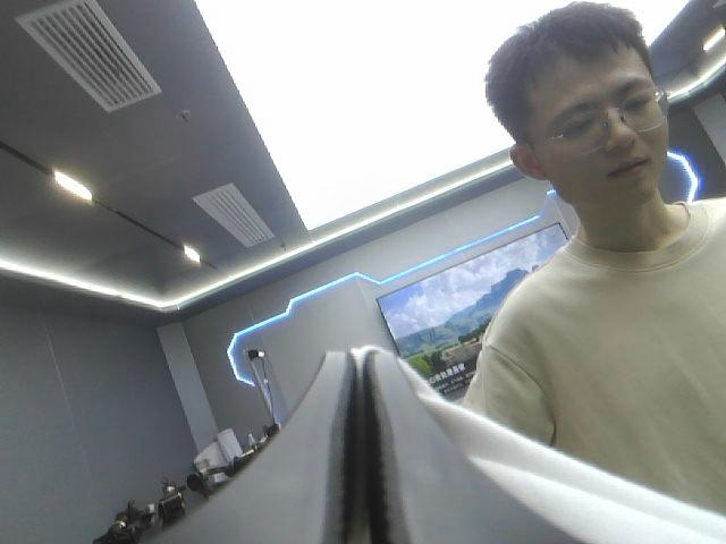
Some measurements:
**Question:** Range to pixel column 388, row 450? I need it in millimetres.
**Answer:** 80 mm

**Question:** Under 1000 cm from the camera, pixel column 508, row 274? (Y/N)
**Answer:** Y

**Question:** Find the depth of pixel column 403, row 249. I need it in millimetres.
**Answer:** 5193 mm

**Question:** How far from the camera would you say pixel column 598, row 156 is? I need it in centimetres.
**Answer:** 61.8 cm

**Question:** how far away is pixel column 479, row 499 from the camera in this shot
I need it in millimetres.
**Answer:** 67 mm

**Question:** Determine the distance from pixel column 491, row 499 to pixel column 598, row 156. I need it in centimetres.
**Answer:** 61.7 cm

